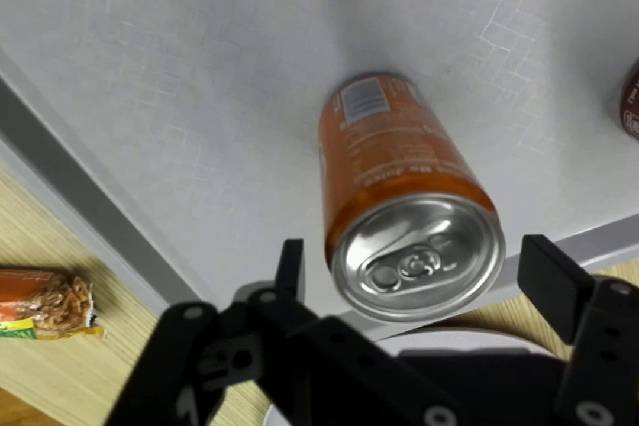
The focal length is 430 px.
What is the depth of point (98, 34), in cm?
18.8
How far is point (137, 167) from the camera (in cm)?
22.7
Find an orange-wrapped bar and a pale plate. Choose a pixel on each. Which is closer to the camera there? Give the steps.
Orange-wrapped bar: at (15, 302), depth ≈ 24.7 cm
Pale plate: at (464, 339), depth ≈ 31.5 cm
Comparison: 24.7 < 31.5
Closer to the camera: orange-wrapped bar
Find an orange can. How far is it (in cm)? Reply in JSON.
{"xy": [396, 147], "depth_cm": 14.6}
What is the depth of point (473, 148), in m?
0.231
